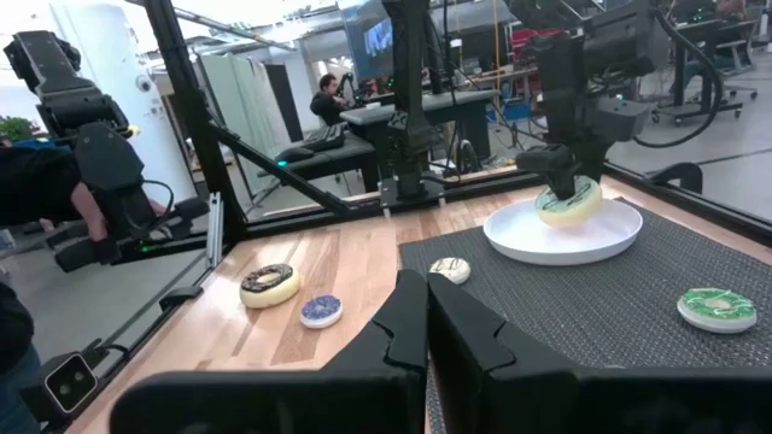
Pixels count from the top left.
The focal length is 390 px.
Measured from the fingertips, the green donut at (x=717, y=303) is 34.1cm away.
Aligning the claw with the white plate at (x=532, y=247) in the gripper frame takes 17.0cm right and 15.5cm down.
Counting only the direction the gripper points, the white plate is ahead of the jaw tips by 36.4cm.
